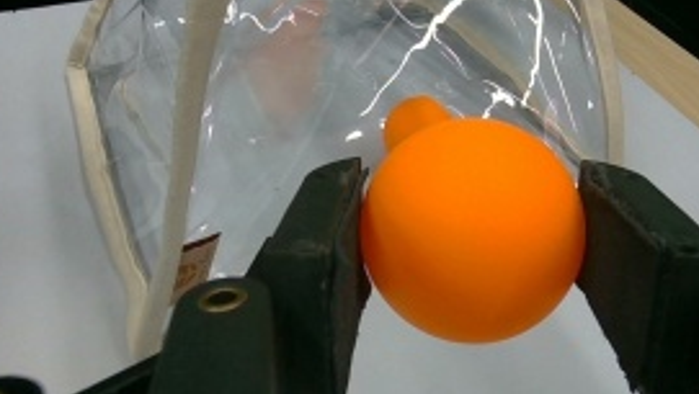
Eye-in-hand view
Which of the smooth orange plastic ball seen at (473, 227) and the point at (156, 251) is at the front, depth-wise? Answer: The smooth orange plastic ball seen at (473, 227).
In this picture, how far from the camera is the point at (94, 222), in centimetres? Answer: Maybe 28.2 centimetres.
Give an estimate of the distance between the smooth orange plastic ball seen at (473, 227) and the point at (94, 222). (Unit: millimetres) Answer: It's about 246 millimetres.
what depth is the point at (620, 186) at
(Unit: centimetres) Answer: That's 8.4 centimetres.
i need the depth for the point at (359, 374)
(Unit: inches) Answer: Around 9.1 inches.
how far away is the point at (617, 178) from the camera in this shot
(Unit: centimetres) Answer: It's roughly 8.7 centimetres from the lens.
